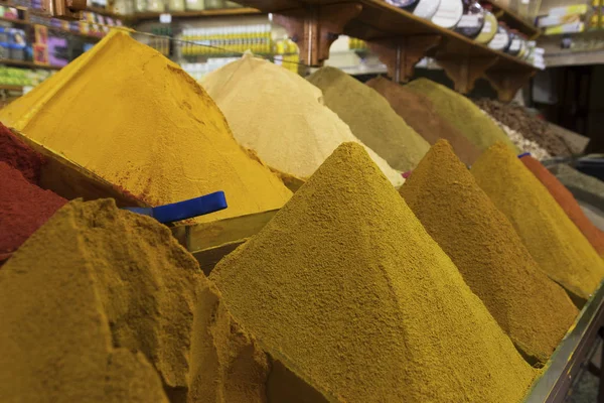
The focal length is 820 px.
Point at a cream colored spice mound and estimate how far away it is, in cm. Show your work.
Pixel: (281, 116)
Endpoints: (212, 72), (400, 184)
Size in pixels = √((400 - 212)² + (184 - 72)²) = 219 px
Physical size ≈ 44.2 cm
Distance = focal length × physical size / size in pixels = 820 × 44.2 / 219 = 165.5 cm
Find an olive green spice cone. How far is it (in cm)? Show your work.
Pixel: (488, 253)
Endpoints: (422, 160), (557, 346)
Size in pixels = √((557 - 422)² + (346 - 160)²) = 230 px
Physical size ≈ 37.6 cm
Distance = focal length × physical size / size in pixels = 820 × 37.6 / 230 = 134.1 cm
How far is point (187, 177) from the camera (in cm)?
119.9
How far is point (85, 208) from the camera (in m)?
0.91
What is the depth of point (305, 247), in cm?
110.9
